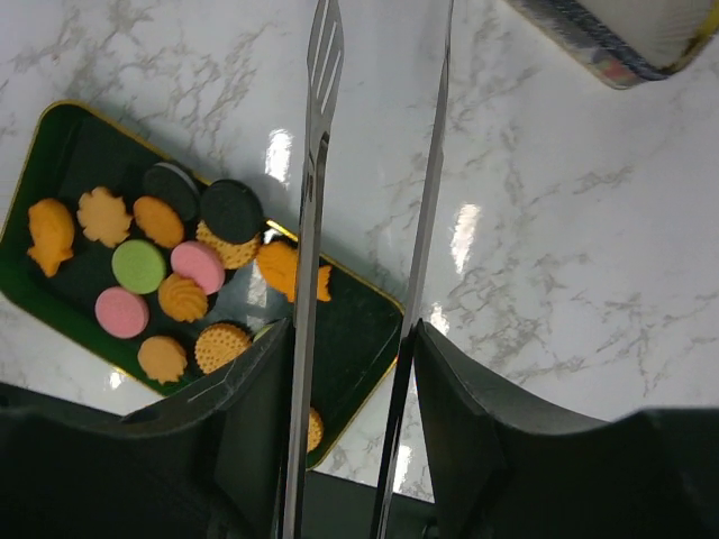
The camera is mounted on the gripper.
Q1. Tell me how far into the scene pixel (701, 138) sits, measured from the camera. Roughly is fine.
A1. Depth: 282 millimetres.

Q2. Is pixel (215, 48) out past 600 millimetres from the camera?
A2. no

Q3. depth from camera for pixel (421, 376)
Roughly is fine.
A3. Maybe 127 millimetres.

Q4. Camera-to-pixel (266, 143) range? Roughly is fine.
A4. That's 320 millimetres.

